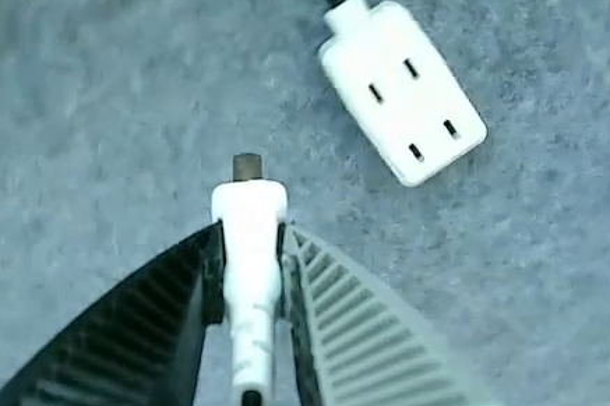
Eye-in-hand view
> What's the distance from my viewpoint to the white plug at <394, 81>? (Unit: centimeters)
17.5 centimeters.
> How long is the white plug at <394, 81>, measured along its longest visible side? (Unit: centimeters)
5.5 centimeters.
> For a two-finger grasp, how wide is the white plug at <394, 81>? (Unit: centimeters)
2.8 centimeters.
